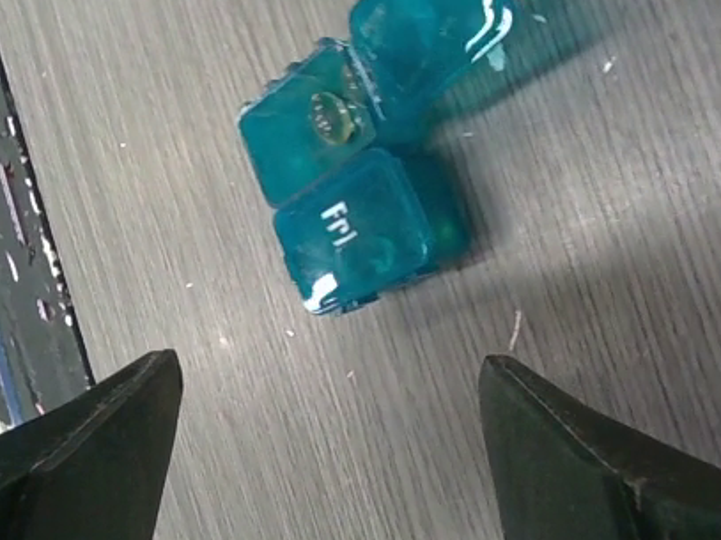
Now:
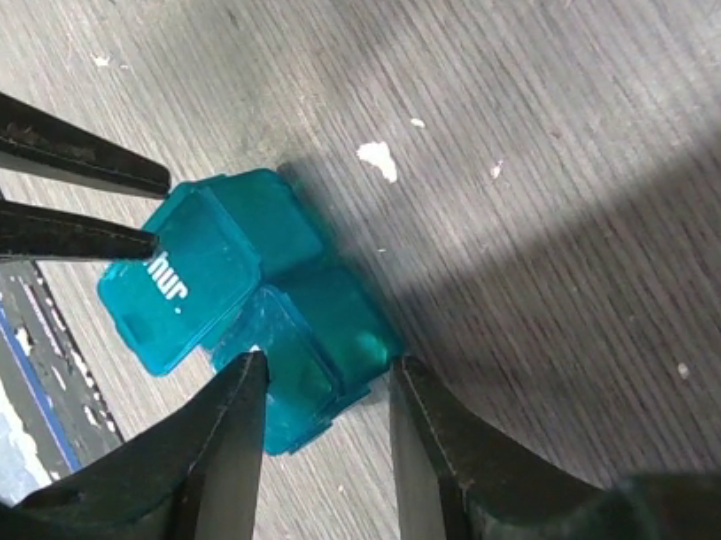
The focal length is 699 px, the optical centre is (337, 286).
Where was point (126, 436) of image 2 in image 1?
[86, 331]
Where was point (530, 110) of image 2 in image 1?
[654, 13]
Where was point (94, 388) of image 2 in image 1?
[59, 279]
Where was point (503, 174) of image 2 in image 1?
[614, 67]
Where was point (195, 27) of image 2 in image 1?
out of view
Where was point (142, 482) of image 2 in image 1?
on the gripper
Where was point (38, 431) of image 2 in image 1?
out of view
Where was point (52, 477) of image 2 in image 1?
out of view
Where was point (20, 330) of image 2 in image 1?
out of view
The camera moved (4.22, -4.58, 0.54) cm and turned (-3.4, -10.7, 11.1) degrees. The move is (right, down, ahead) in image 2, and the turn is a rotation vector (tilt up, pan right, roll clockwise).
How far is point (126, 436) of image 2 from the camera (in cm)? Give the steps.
Match in image 1: (86, 331)
Lens distortion: small
Corrected for the turn = (86, 331) rotated by (3.4, 10.7, -11.1) degrees = (234, 321)
Parallax in y = 321 - 436 = -115 px
Pixels from centre = 321 - 286 = 35 px
Depth = (focal length × move down - pixels from centre × move ahead) / parallax = (699 × (-4.58) - 35 × 0.54) / (-115) = (-3201.42 - 18.9) / (-115) = -3220.32 / (-115) = 28.0 cm
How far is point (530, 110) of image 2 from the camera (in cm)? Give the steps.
Match in image 1: (654, 13)
Lens distortion: small
Corrected for the turn = (654, 13) rotated by (3.4, 10.7, -11.1) degrees = (766, -146)
Parallax in y = -146 - 110 = -256 px
Pixels from centre = -146 - 286 = -432 px
Depth = (focal length × move down - pixels from centre × move ahead) / parallax = (699 × (-4.58) - (-432) × 0.54) / (-256) = (-3201.42 - (-233.28)) / (-256) = -2968.14 / (-256) = 11.6 cm
